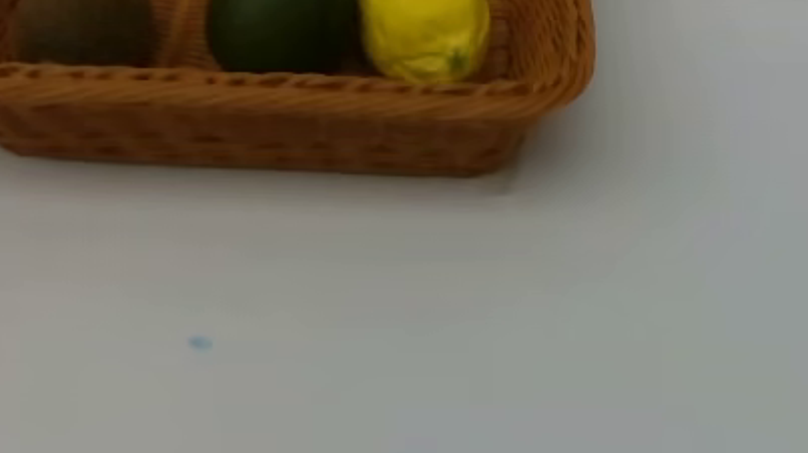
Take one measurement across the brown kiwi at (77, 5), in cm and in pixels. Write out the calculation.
True size ~ 5.7 cm
Opposite edges: (19, 3), (151, 9)
Apparent size = sqrt((151 - 19)**2 + (9 - 3)**2) = 132 px
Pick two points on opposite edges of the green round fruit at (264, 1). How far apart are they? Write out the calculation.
True size ~ 6.2 cm
Opposite edges: (211, 1), (353, 1)
Apparent size = 353 - 211 = 142 px
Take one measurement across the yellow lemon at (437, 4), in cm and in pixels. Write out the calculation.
True size ~ 5.9 cm
Opposite edges: (359, 4), (488, 4)
Apparent size = 488 - 359 = 129 px
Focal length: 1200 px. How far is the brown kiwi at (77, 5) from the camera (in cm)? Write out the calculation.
Depth = focal length * true size / apparent size = 1200 * 5.7 / 132 = 51.8 cm
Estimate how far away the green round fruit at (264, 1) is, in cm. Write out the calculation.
Depth = focal length * true size / apparent size = 1200 * 6.2 / 142 = 52.4 cm
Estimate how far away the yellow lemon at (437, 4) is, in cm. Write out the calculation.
Depth = focal length * true size / apparent size = 1200 * 5.9 / 129 = 54.9 cm
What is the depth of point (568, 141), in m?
0.593
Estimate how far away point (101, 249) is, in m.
0.520
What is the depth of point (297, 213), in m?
0.544
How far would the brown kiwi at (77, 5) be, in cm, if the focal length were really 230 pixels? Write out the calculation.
Depth = focal length * true size / apparent size = 230 * 5.7 / 132 = 9.9 cm
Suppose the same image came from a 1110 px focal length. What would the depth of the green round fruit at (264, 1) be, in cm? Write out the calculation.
Depth = focal length * true size / apparent size = 1110 * 6.2 / 142 = 48.5 cm
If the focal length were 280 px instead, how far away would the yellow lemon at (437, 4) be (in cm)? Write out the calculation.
Depth = focal length * true size / apparent size = 280 * 5.9 / 129 = 12.8 cm
